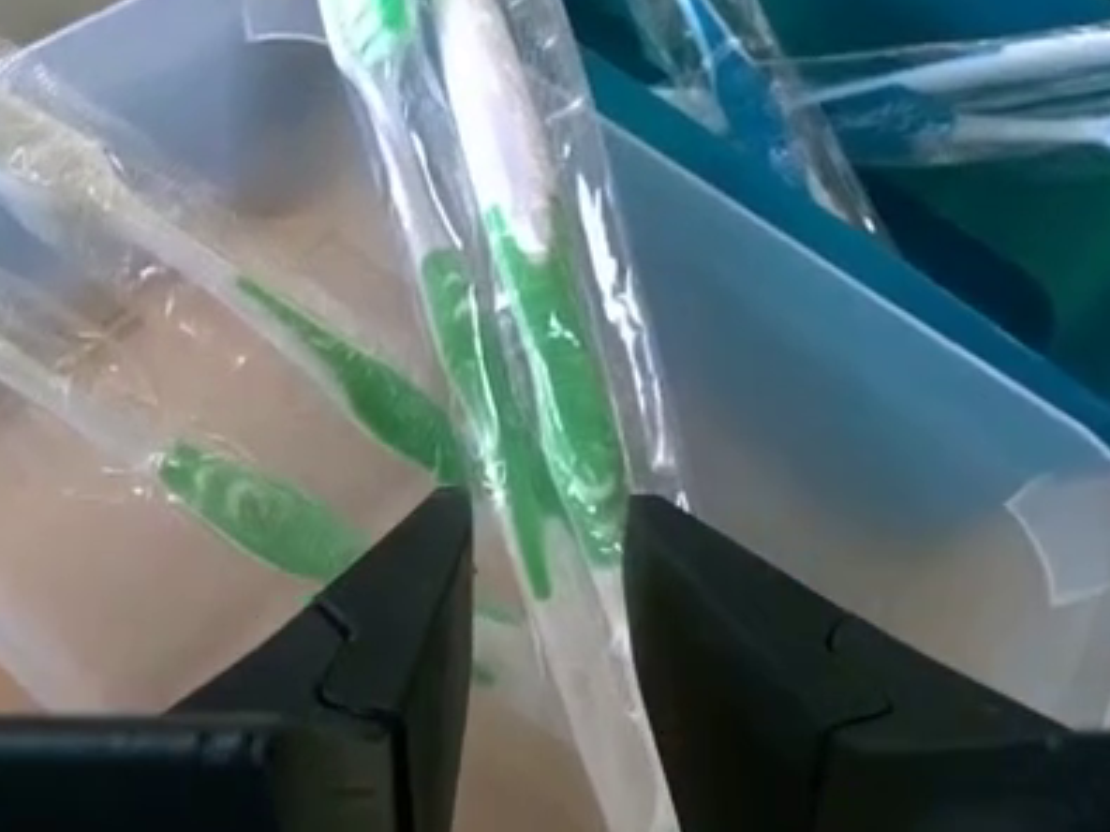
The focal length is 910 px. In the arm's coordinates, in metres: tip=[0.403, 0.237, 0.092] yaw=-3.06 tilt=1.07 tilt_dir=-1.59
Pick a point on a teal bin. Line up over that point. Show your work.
Teal bin: at (1088, 265)
Going straight down, the gripper lands at: (481, 692)
Offset right in the picture ~ 0.166 m
Offset up in the picture ~ 0.127 m
Picture right, in the arm's axes = (cos(yaw), sin(yaw)) = (cos(-3.06), sin(-3.06)) = (-0.997, -0.082)
Picture up, in the arm's axes = (-sin(yaw), cos(yaw)) = (0.082, -0.997)
Move = offset right * picture right + offset up * picture up = 0.166 * (-0.997, -0.082) + 0.127 * (0.082, -0.997) = (-0.155, -0.140) m
New position = tip + move = (0.403, 0.237) + (-0.155, -0.140) = (0.248, 0.097) m
Distance to move = sqrt((-0.155)**2 + (-0.140)**2) = 0.209 m
Lined up before moving (within 0.02 m)? 0.209 >= 0.02, so no
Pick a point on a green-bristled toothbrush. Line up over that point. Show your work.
Green-bristled toothbrush: at (507, 158)
Going straight down, the gripper lands at: (481, 692)
Offset right in the picture ~ -0.004 m
Offset up in the picture ~ 0.073 m
Picture right, in the arm's axes = (cos(yaw), sin(yaw)) = (cos(-3.06), sin(-3.06)) = (-0.997, -0.082)
Picture up, in the arm's axes = (-sin(yaw), cos(yaw)) = (0.082, -0.997)
Move = offset right * picture right + offset up * picture up = -0.004 * (-0.997, -0.082) + 0.073 * (0.082, -0.997) = (0.010, -0.072) m
New position = tip + move = (0.403, 0.237) + (0.010, -0.072) = (0.413, 0.165) m
Distance to move = sqrt(0.010**2 + (-0.072)**2) = 0.073 m
Lined up before moving (within 0.02 m)? 0.073 >= 0.02, so no
